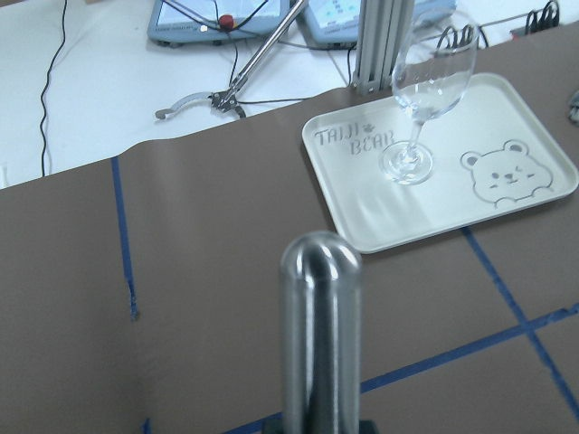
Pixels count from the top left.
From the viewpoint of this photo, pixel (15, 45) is 36.9 inches away.
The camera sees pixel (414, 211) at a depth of 20.5 inches.
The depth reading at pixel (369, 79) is 24.0 inches.
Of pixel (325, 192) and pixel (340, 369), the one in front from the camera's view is pixel (340, 369).
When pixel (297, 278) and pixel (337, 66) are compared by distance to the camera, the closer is pixel (297, 278).
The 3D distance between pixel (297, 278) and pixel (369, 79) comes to 22.2 inches.
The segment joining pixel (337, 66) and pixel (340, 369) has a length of 31.4 inches.
